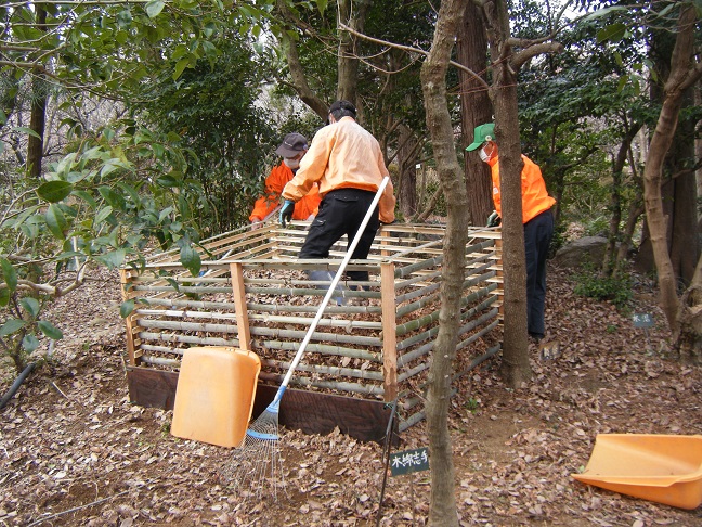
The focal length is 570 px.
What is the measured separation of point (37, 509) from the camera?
10.5 feet

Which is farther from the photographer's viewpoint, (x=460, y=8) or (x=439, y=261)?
(x=439, y=261)

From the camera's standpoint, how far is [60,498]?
10.8 feet

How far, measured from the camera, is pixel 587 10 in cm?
598

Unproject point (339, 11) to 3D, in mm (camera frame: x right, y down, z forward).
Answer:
(-108, -2384, 5379)

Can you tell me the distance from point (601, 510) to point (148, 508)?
7.73 feet

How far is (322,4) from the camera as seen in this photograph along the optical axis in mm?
3408

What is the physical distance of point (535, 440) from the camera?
11.2 ft

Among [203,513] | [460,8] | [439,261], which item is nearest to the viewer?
[460,8]

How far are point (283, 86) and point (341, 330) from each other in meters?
4.73

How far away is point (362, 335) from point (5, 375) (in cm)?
348

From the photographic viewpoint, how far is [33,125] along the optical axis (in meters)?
6.64

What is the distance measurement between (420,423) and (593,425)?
112 cm

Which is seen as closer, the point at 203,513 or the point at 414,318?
the point at 203,513

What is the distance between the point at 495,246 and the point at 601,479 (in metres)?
2.14

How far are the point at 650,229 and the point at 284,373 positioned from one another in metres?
2.94

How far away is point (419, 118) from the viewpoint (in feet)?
23.3

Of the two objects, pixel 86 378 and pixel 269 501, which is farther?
pixel 86 378

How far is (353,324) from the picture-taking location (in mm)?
3412

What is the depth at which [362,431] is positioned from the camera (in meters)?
3.38

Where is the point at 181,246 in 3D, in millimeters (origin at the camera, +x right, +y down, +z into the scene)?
(-822, -81, 2756)

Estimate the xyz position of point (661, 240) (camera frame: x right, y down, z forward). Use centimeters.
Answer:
(231, -17, 424)

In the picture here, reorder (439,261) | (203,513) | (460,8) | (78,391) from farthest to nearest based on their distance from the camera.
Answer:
1. (78,391)
2. (439,261)
3. (203,513)
4. (460,8)
